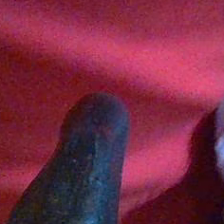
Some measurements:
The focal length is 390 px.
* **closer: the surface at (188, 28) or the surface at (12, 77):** The surface at (12, 77)
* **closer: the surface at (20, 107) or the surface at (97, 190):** The surface at (97, 190)
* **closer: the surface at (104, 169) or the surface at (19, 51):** The surface at (104, 169)
